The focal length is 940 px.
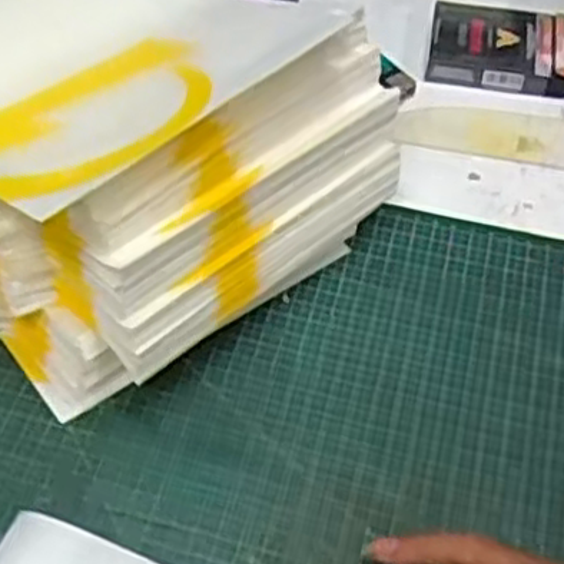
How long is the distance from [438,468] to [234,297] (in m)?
0.118

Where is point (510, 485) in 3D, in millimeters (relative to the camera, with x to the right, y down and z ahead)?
(99, 88, 418)

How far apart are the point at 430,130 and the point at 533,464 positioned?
8.56 inches

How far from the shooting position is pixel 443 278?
0.490 metres

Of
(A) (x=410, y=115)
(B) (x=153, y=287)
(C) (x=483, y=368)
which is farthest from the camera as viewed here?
(A) (x=410, y=115)

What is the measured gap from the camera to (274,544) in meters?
0.398

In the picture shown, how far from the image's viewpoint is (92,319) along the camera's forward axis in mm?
416

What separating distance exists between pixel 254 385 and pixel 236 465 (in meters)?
0.042

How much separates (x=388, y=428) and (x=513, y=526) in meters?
0.066

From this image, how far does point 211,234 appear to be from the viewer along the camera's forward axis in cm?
40.8

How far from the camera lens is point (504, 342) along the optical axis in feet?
1.528

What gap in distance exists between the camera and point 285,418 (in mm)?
435

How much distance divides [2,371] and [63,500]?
76 mm

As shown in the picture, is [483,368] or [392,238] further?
[392,238]

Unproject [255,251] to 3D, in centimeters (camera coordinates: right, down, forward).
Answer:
(-1.2, -1.4, 43.7)

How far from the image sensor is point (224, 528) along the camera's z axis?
40.2 centimetres

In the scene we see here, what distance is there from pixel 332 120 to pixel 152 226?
11.3 centimetres

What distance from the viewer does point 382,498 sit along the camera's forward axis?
1.351 feet

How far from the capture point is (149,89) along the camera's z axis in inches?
16.78

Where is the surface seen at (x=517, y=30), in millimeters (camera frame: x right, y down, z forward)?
(153, -164, 617)

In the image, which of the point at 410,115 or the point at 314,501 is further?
the point at 410,115

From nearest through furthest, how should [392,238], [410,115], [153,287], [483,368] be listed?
[153,287] → [483,368] → [392,238] → [410,115]

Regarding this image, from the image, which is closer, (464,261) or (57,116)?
(57,116)
